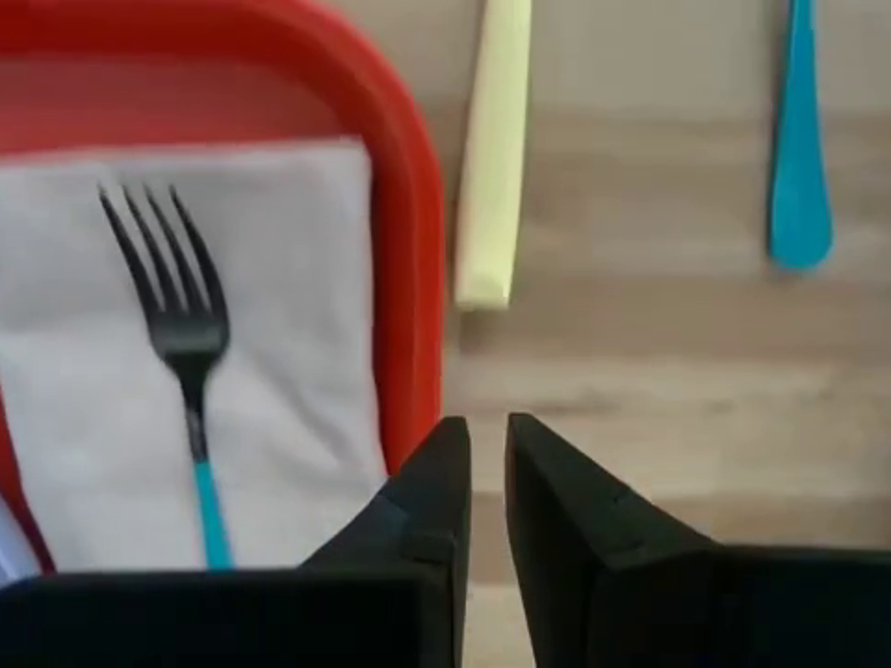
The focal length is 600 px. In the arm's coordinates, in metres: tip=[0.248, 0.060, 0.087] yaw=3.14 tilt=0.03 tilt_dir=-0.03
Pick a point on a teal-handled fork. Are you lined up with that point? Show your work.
Teal-handled fork: at (182, 353)
Where the gripper would land: (469, 300)
Gap right in the picture ≈ -0.092 m
Gap up in the picture ≈ -0.017 m
Picture right, in the arm's axes = (cos(yaw), sin(yaw)) = (cos(3.14), sin(3.14)) = (-1.000, 0.002)
Picture up, in the arm's axes = (-sin(yaw), cos(yaw)) = (-0.002, -1.000)
Move = gap right * picture right + gap up * picture up = -0.092 * (-1.000, 0.002) + (-0.017) * (-0.002, -1.000) = (0.092, 0.017) m
Goal = tip + move = (0.248, 0.060) + (0.092, 0.017) = (0.340, 0.077) m
Distance to move = sqrt(0.092^2 + 0.017^2) = 0.094 m
Lined up (within 0.02 m)? 0.094 >= 0.02, so no
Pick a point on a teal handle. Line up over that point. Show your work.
Teal handle: at (797, 128)
Where the gripper would land: (469, 300)
Gap right in the picture ≈ 0.103 m
Gap up in the picture ≈ 0.051 m
Picture right, in the arm's axes = (cos(yaw), sin(yaw)) = (cos(3.14), sin(3.14)) = (-1.000, 0.002)
Picture up, in the arm's axes = (-sin(yaw), cos(yaw)) = (-0.002, -1.000)
Move = gap right * picture right + gap up * picture up = 0.103 * (-1.000, 0.002) + 0.051 * (-0.002, -1.000) = (-0.103, -0.051) m
Goal = tip + move = (0.248, 0.060) + (-0.103, -0.051) = (0.145, 0.009) m
Distance to move = sqrt((-0.103)^2 + (-0.051)^2) = 0.115 m
Already lined up (within 0.02 m)? 0.115 >= 0.02, so no
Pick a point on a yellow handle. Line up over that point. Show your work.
Yellow handle: at (492, 151)
Where the gripper would land: (469, 300)
Gap right in the picture ≈ 0.006 m
Gap up in the picture ≈ 0.044 m
Picture right, in the arm's axes = (cos(yaw), sin(yaw)) = (cos(3.14), sin(3.14)) = (-1.000, 0.002)
Picture up, in the arm's axes = (-sin(yaw), cos(yaw)) = (-0.002, -1.000)
Move = gap right * picture right + gap up * picture up = 0.006 * (-1.000, 0.002) + 0.044 * (-0.002, -1.000) = (-0.006, -0.044) m
Goal = tip + move = (0.248, 0.060) + (-0.006, -0.044) = (0.242, 0.016) m
Distance to move = sqrt((-0.006)^2 + (-0.044)^2) = 0.044 m
Already lined up (within 0.02 m)? 0.044 >= 0.02, so no
